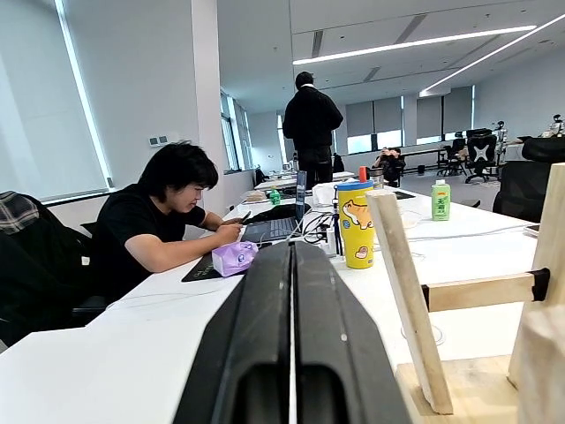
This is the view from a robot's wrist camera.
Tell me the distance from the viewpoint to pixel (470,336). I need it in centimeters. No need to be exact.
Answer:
Maybe 38 cm.
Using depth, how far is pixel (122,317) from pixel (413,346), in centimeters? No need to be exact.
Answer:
I'd say 58 cm.
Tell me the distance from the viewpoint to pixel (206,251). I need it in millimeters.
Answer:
Looks like 923 mm.
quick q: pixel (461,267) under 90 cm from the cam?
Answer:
yep
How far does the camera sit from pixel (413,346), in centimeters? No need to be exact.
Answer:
Maybe 24 cm.
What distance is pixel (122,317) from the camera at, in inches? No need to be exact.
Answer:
Somewhere near 23 in.
